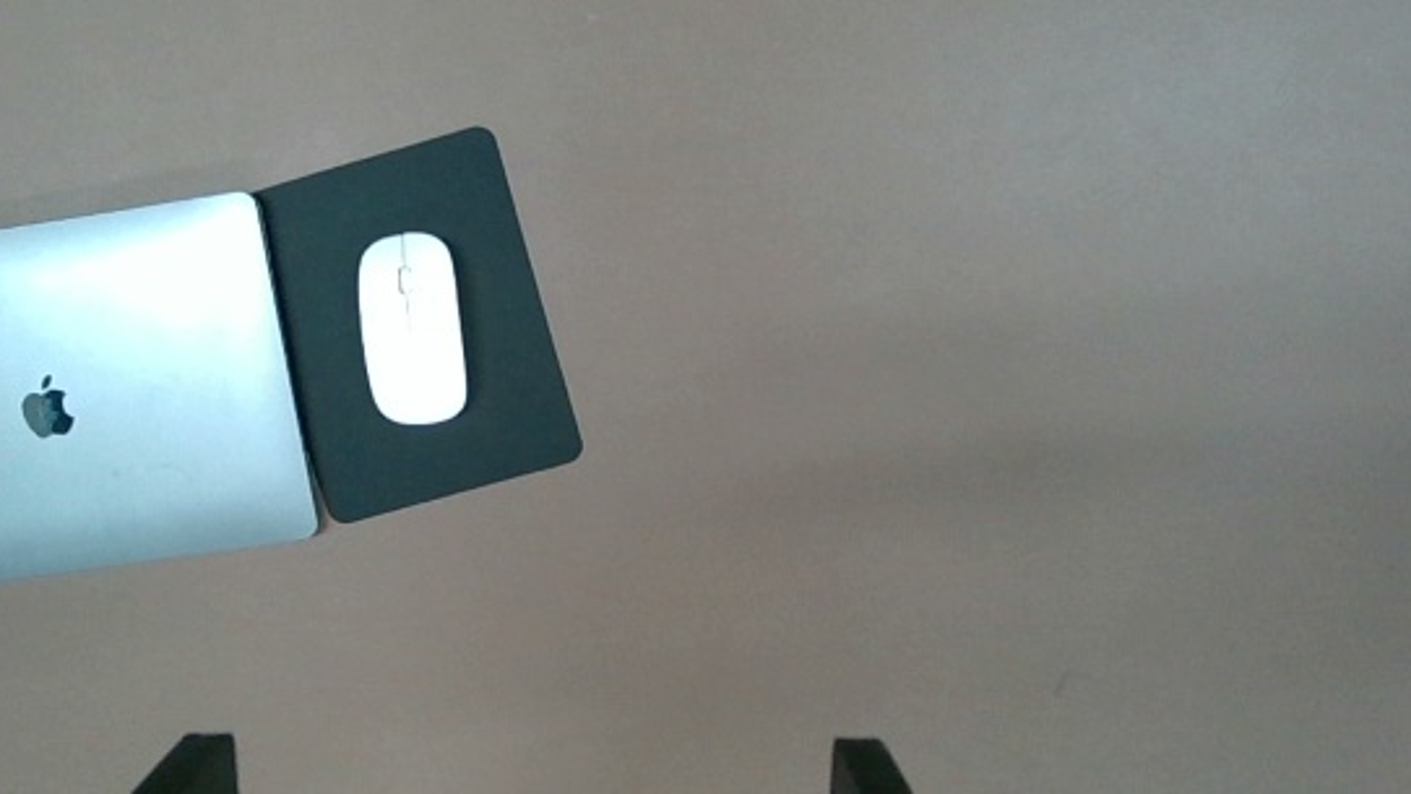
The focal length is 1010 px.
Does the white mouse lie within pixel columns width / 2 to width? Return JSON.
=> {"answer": "no"}
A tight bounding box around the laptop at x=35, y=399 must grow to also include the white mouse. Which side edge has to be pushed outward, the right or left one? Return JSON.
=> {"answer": "right"}
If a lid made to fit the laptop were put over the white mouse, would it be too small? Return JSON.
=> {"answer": "no"}
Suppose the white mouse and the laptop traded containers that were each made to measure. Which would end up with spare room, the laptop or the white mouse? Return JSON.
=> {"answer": "the white mouse"}
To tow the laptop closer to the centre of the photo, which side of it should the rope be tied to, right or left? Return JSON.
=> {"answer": "right"}
